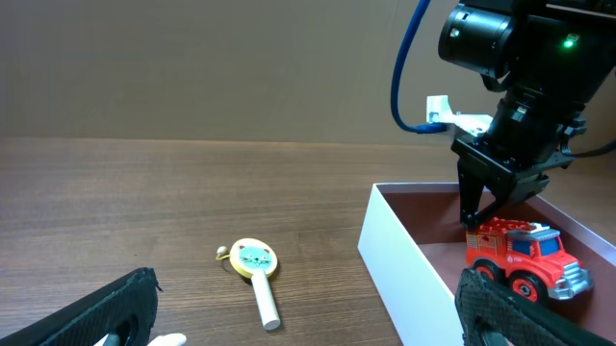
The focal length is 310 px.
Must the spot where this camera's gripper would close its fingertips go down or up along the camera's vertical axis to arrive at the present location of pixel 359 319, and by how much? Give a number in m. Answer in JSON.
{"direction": "down", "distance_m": 0.100}

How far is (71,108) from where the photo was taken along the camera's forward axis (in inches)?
20.31

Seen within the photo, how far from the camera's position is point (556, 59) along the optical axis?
0.23m

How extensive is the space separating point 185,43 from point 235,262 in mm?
380

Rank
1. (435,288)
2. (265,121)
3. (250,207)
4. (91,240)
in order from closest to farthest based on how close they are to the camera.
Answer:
(435,288)
(91,240)
(250,207)
(265,121)

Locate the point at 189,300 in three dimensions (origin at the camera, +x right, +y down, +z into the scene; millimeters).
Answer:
(-110, 115, 283)

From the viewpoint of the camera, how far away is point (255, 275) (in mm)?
296

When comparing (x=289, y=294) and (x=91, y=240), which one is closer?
(x=289, y=294)

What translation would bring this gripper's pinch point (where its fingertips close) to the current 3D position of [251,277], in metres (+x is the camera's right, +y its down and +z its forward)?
(-0.054, 0.065, 0.202)

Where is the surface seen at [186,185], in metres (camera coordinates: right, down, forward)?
(-0.176, 0.017, 0.445)

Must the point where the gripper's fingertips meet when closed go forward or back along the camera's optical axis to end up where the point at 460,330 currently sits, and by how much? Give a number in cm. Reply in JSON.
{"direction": "forward", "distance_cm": 10.3}

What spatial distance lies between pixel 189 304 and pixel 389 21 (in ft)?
1.73

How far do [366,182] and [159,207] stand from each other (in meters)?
0.31

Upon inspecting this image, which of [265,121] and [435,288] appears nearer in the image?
[435,288]

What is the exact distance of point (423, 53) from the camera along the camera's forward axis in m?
0.58

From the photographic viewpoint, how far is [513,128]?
264 mm

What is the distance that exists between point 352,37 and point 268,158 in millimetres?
259

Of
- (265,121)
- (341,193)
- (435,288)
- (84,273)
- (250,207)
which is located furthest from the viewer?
(265,121)

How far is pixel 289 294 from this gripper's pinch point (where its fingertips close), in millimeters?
224

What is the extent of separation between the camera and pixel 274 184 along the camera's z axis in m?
0.48

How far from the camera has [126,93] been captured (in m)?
0.52

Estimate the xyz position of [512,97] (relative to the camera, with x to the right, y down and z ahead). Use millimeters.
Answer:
(172, -65, 263)

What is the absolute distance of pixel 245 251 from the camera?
318 mm

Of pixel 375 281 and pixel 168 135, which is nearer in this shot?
pixel 375 281

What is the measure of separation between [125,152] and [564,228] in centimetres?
60.5

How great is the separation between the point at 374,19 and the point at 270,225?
1.302 feet

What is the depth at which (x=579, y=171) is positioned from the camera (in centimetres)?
66.0
